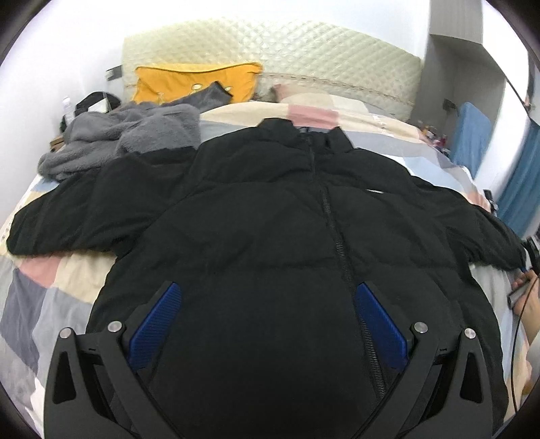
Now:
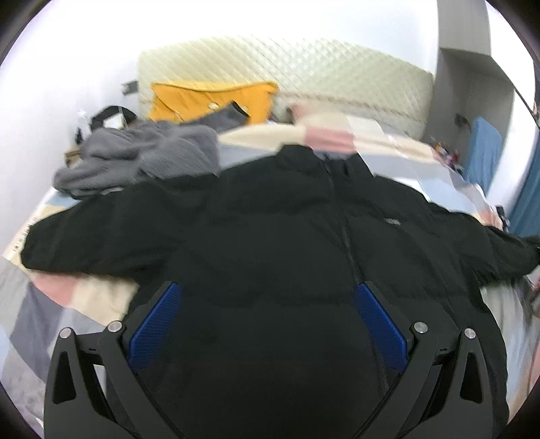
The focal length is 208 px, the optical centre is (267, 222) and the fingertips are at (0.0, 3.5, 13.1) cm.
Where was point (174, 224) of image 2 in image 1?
[153, 195]
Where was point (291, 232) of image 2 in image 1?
[269, 199]
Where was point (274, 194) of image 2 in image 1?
[253, 163]
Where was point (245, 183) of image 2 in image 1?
[224, 154]
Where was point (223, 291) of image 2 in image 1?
[200, 258]
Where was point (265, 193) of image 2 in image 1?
[244, 163]
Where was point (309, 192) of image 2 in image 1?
[289, 162]
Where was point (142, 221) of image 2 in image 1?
[121, 194]
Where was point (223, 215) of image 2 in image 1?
[201, 185]
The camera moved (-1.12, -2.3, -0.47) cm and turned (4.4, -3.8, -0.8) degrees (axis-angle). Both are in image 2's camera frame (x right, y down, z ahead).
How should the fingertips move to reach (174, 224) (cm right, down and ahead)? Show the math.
Match in image 1: (153, 195)
Lens distortion: too large to triangulate
Depth by eye ≈ 28.9 cm
Right of the camera ≈ -13.8 cm
Down from the camera ≈ 0.3 cm
From the fingertips = (right, down, depth) - fingertips = (-13.8, 0.3, 28.9) - (0.0, 3.5, 13.1) = (-13.8, -3.2, 15.8) cm
Between the fingers? no
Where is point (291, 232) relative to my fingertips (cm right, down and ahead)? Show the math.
Match in image 1: (269, 199)
Lens distortion: small
Without the rotation = (269, 199) rotated by (-4.4, 3.8, 0.8) degrees = (283, 215)
Shift in y = 215 - 232 = -17 px
Pixels from centre = 215 - 222 = -7 px
Depth = (focal length × move down - pixels from centre × move ahead) / shift = (208 × (-2.3) - (-7) × (-0.47)) / (-17) = (-478.4 - 3.29) / (-17) = -481.69 / (-17) = 28.3 cm
Right of the camera = (x - centre x) × depth / focal length = (291 - 267) × 28.3 / 208 = 3.3 cm
Down from the camera = (y - centre y) × depth / focal length = (232 - 222) × 28.3 / 208 = 1.4 cm
From the fingertips = (right, down, depth) - fingertips = (3.3, 1.4, 28.3) - (0.0, 3.5, 13.1) = (3.3, -2.1, 15.2) cm
Between the fingers? no
